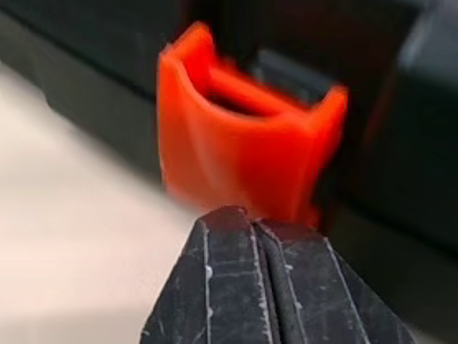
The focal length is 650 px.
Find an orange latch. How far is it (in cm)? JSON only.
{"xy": [239, 144], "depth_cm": 9.6}
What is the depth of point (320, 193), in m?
0.111
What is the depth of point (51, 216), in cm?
13.3
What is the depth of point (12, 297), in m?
0.120
